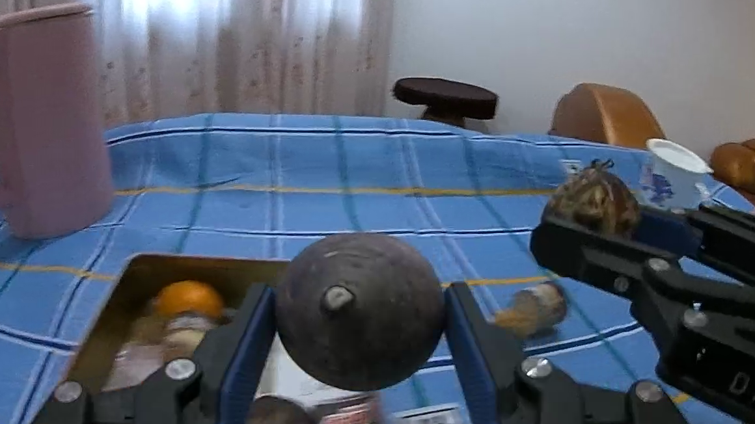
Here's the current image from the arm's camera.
[request] The round dark purple fruit @ (361, 311) less wide than 0.11 metres? (Y/N)
[reply] Y.
[request] Which one is less deep in the scene, the white mug @ (679, 170) or the dark stool @ (448, 99)?
[reply] The white mug.
